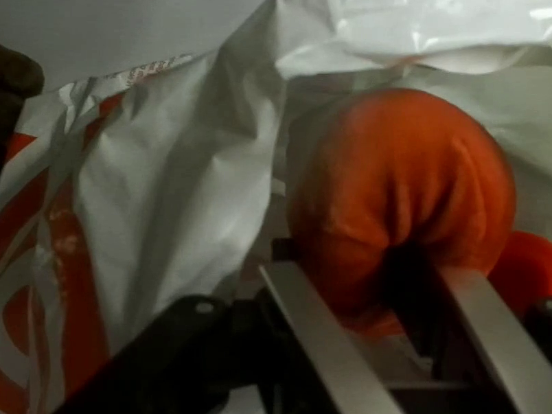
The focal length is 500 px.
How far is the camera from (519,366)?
3.70 inches

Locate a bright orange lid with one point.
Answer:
(550,270)

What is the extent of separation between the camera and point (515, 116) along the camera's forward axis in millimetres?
210

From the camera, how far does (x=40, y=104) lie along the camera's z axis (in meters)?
0.33

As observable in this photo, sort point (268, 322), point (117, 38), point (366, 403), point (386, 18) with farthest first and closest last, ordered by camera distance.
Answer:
point (117, 38), point (386, 18), point (268, 322), point (366, 403)

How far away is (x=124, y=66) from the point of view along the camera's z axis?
0.38 meters

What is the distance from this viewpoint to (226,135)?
0.14 metres

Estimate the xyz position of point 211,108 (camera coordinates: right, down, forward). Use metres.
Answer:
(-0.019, -0.028, 0.144)

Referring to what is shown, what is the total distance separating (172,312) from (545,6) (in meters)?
0.13

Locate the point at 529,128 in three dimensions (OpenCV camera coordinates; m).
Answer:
(0.103, -0.032, 0.210)

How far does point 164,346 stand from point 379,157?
2.49 inches

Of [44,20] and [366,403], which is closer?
[366,403]

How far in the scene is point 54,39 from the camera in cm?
41.9

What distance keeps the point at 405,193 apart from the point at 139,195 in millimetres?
75

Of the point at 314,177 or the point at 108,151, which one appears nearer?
the point at 314,177

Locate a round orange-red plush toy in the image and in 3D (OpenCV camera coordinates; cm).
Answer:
(395, 192), at (2.8, -0.3, 11.8)

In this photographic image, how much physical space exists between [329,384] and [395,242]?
0.05 m

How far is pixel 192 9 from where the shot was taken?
0.35 metres

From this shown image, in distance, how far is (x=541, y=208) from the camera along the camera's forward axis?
0.22 metres
